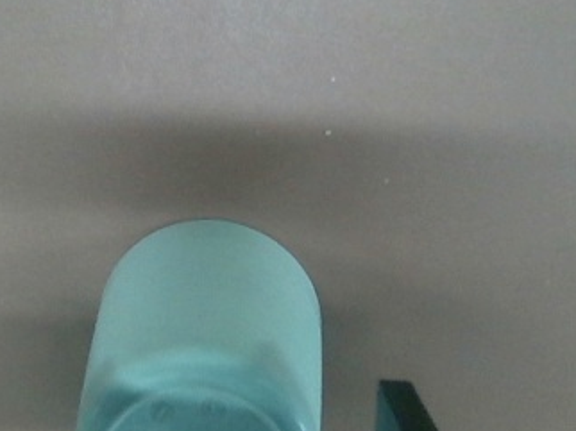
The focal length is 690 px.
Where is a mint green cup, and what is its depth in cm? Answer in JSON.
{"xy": [199, 403], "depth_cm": 14.8}
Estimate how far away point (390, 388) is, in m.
0.14
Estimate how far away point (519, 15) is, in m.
0.21
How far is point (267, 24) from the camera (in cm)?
21.9
